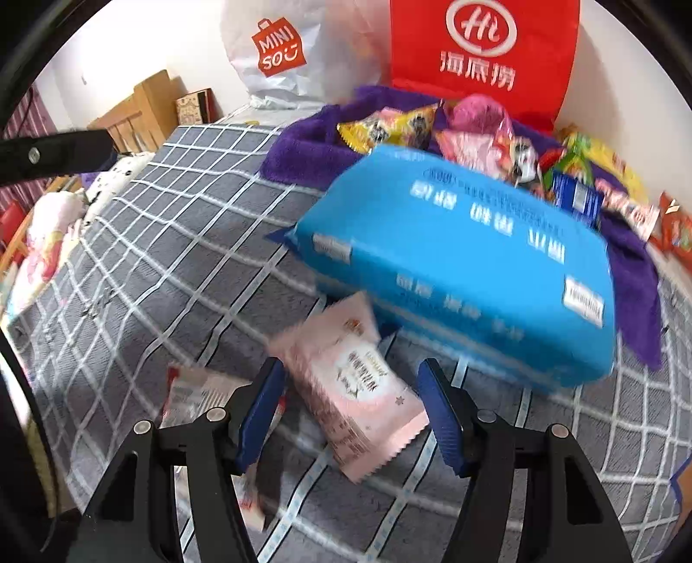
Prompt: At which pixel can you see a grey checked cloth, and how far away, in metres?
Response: (x=172, y=242), 0.19 m

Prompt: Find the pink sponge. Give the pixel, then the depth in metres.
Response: I can't see the pink sponge here.

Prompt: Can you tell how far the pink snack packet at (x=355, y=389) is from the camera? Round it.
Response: The pink snack packet at (x=355, y=389) sits about 0.11 m away.

